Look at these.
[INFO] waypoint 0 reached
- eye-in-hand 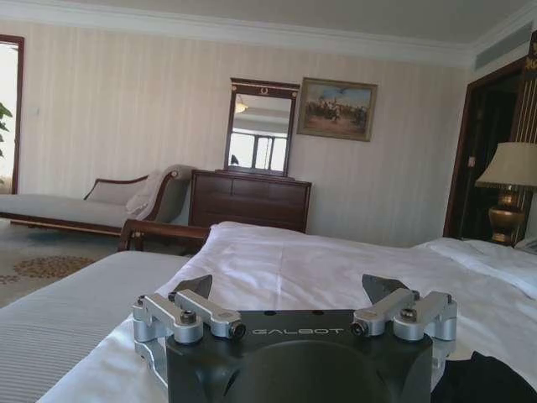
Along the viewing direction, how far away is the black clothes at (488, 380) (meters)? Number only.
0.41

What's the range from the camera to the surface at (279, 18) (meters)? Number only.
3.34

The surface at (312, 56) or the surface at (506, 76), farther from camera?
surface at (312, 56)

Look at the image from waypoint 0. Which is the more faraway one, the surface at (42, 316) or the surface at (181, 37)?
surface at (181, 37)

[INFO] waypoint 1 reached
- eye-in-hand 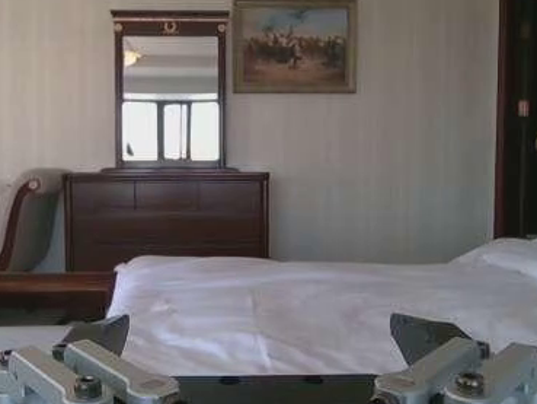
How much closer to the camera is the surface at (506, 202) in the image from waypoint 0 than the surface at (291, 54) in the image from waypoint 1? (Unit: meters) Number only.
1.37

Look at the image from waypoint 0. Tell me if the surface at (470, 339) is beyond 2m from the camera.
No

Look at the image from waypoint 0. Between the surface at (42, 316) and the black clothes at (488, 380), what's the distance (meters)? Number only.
1.03

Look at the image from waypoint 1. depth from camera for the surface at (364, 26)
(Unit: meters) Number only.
3.75

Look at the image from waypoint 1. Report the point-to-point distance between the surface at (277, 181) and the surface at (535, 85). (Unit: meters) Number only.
1.72

